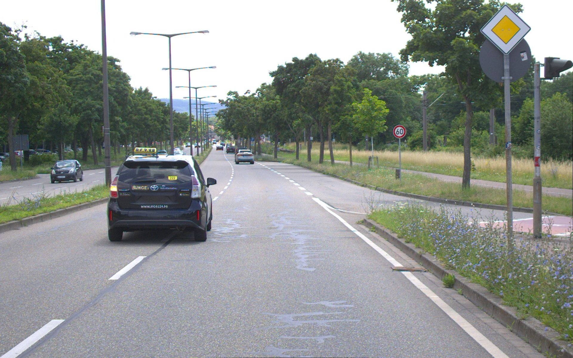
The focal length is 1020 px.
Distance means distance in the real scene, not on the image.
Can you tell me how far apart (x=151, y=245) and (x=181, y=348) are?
9568mm

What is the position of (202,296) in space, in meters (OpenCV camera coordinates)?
(-0.92, 1.34, 11.44)

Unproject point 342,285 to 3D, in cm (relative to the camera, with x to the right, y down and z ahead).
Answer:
(71, 134, 1244)

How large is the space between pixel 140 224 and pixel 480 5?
24.7 metres

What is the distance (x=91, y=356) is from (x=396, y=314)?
3424mm

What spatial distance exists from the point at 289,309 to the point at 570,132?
6915 cm

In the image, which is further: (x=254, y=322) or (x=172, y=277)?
(x=172, y=277)

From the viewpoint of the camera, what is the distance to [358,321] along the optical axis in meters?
9.76

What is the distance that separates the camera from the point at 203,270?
14.1 metres

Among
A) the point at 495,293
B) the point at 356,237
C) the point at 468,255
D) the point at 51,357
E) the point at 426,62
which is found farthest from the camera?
the point at 426,62

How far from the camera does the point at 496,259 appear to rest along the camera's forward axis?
10.7m

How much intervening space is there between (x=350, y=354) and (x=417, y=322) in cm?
185

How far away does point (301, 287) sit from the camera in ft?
40.3

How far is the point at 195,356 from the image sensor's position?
7.99 meters

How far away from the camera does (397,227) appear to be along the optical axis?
20030 millimetres

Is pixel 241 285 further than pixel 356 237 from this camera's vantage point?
No

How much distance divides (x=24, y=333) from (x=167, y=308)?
1.90 meters

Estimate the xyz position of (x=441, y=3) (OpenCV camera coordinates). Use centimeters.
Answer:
(623, -678, 4068)

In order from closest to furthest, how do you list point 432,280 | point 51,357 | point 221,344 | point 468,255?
point 51,357, point 221,344, point 468,255, point 432,280

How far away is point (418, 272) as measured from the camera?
14027mm

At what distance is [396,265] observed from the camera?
14835mm

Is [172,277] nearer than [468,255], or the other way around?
[468,255]

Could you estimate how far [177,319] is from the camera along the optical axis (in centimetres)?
982
